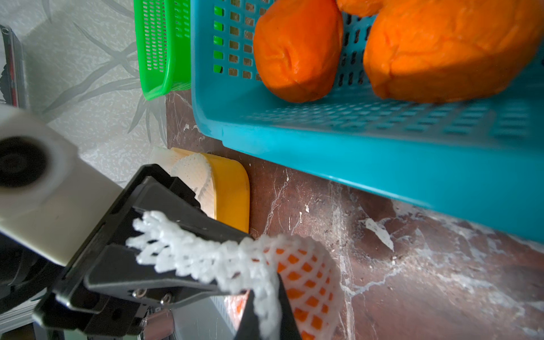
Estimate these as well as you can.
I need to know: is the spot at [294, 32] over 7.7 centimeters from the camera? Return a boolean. true
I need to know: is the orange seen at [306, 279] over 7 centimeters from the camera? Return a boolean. true
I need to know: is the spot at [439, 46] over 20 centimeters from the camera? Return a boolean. false
